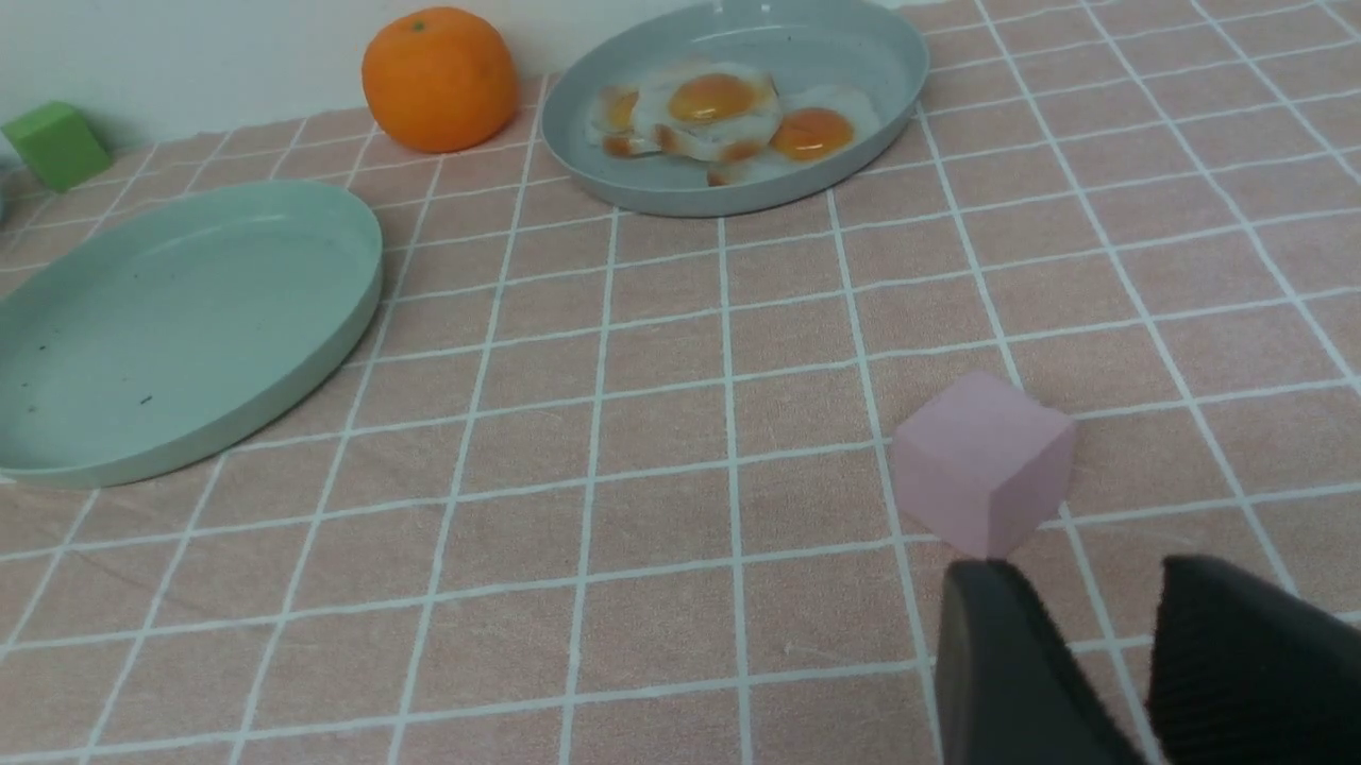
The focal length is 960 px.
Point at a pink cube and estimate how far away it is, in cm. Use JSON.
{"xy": [985, 461], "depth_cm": 25.4}
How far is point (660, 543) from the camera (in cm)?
29.9
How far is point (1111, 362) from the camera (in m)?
0.319
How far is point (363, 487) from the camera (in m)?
0.340
